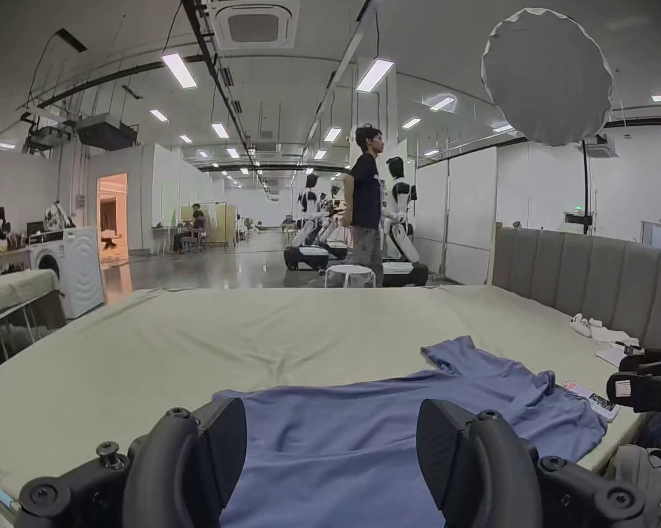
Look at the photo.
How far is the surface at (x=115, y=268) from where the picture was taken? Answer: I'd say 448.0 cm.
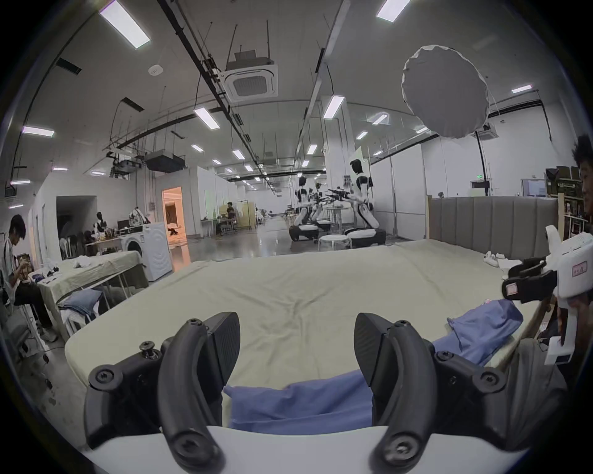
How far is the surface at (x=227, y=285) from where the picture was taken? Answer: I'd say 74.6 cm.
